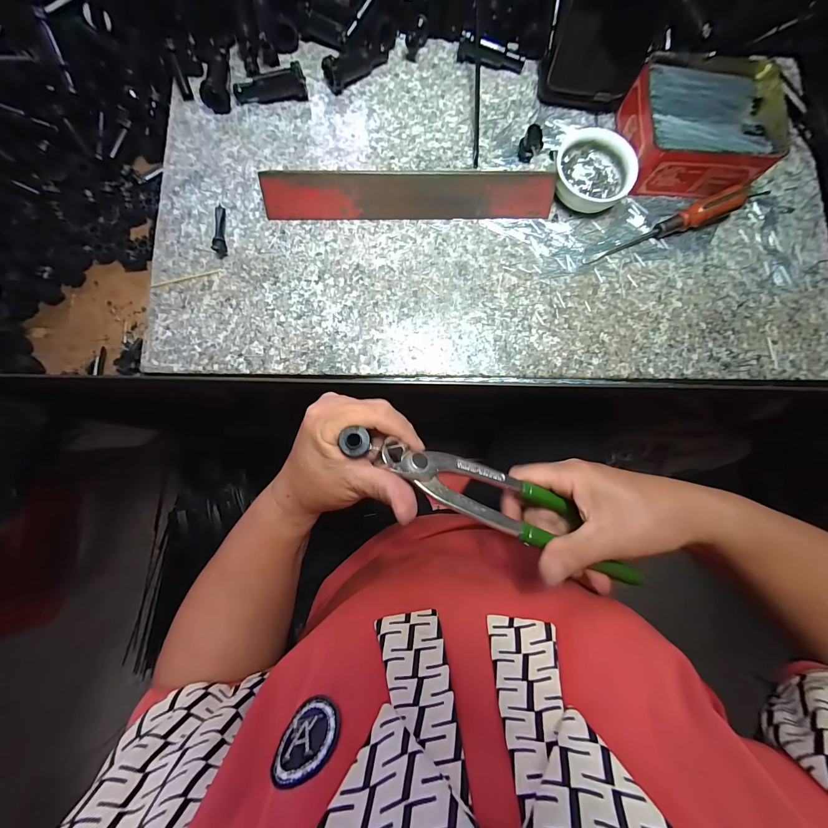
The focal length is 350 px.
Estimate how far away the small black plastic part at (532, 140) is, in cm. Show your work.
Opposite edges: (540, 125), (519, 161)
Actual size across the line of sight ≈ 3.8 cm
Apparent size = √((540 - 519)² + (161 - 125)²) = 42 px
Depth = focal length × actual size / apparent size = 350 × 3.8 / 42 = 31.7 cm
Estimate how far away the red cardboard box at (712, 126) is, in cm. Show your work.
Opposite edges: (615, 126), (789, 126)
Actual size across the line of sight ≈ 16.1 cm
Apparent size = 789 - 615 = 174 px
Depth = focal length × actual size / apparent size = 350 × 16.1 / 174 = 32.4 cm
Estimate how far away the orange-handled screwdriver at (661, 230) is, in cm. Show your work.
Opposite edges: (583, 265), (746, 200)
Actual size across the line of sight ≈ 16.0 cm
Apparent size = √((746 - 583)² + (265 - 200)²) = 175 px
Depth = focal length × actual size / apparent size = 350 × 16.0 / 175 = 32.0 cm
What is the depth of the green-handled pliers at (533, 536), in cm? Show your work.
Opposite edges: (379, 457), (633, 567)
Actual size across the line of sight ≈ 18.5 cm
Apparent size = √((633 - 379)² + (567 - 457)²) = 277 px
Depth = focal length × actual size / apparent size = 350 × 18.5 / 277 = 23.4 cm
